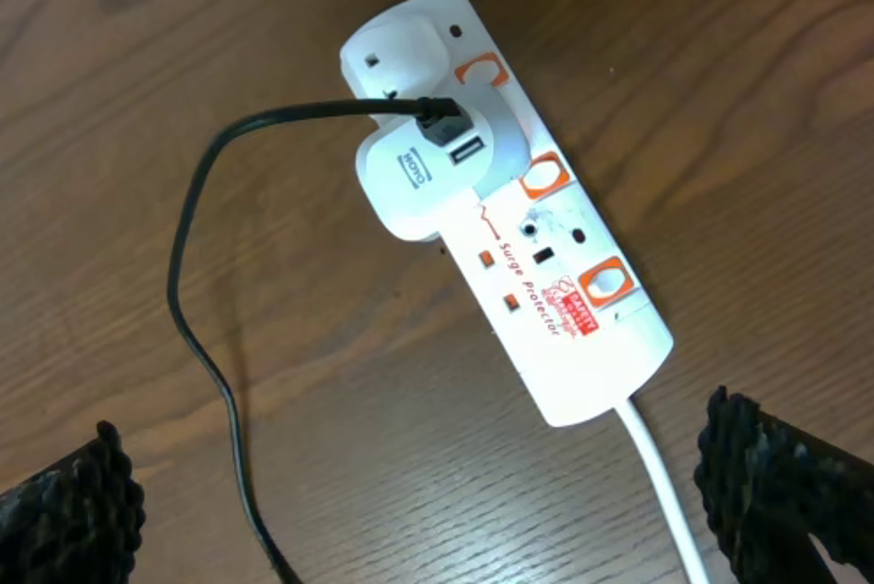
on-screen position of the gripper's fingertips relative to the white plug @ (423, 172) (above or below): Below.
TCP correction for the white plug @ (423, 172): Right: 0.8 centimeters / up: 1.0 centimeters.
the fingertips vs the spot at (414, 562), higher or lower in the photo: Higher.
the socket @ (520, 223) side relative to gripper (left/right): Right.
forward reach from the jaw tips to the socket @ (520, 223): 16.5 centimeters.
